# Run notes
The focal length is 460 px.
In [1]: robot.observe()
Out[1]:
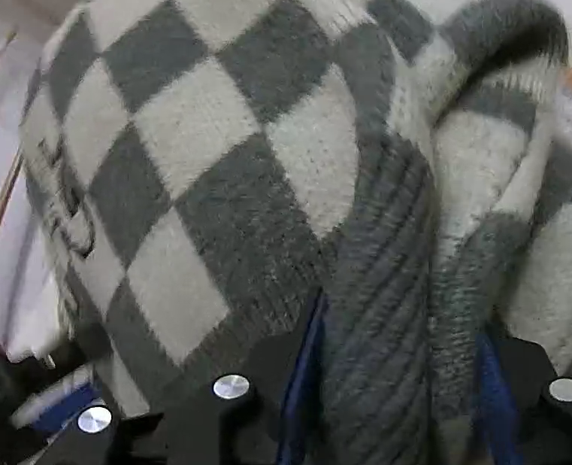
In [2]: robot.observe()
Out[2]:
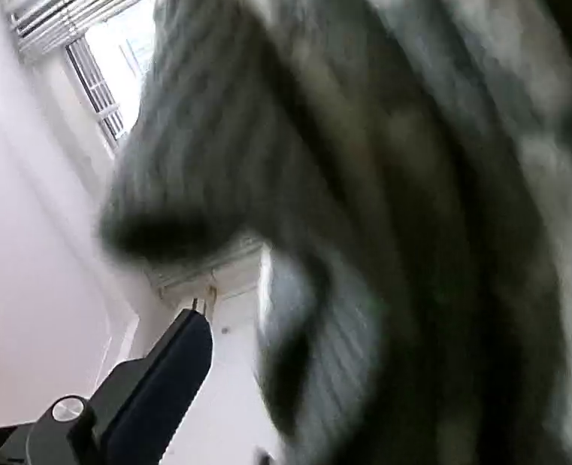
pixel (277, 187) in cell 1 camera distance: 4.7 in
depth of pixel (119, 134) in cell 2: 137.8 in
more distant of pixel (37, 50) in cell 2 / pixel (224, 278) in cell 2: pixel (224, 278) in cell 2
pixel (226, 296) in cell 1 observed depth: 5.0 in
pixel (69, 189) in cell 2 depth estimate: 128.7 in
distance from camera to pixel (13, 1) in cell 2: 110.6 in
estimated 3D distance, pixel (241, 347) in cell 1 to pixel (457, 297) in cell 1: 2.3 in
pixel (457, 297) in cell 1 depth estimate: 3.8 in
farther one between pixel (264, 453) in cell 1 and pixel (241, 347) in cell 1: pixel (241, 347) in cell 1
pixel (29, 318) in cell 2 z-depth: 98.5 in
